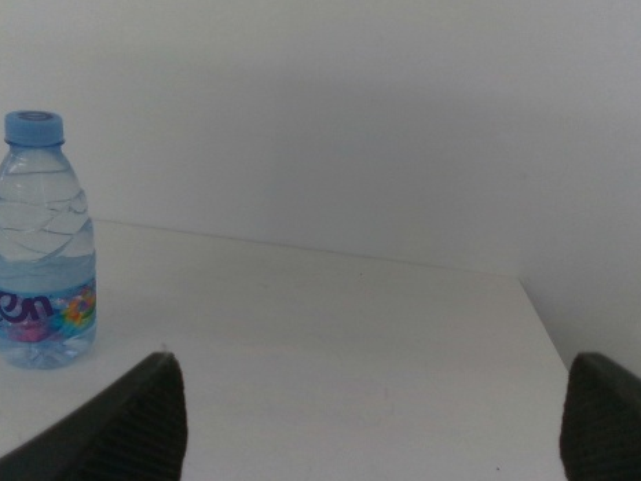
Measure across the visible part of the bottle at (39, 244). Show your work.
True span: about 16.5 cm
Endpoints: (39, 112), (39, 367)
Apparent span = 367 - 112 = 255 px
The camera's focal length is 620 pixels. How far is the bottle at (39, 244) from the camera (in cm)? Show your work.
Depth = focal length * true span / apparent span = 620 * 16.5 / 255 = 40.1 cm
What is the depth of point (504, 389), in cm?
48.0
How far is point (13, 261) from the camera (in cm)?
38.2
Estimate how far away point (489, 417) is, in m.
0.445
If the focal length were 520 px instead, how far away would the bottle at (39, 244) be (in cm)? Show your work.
Depth = focal length * true span / apparent span = 520 * 16.5 / 255 = 33.6 cm
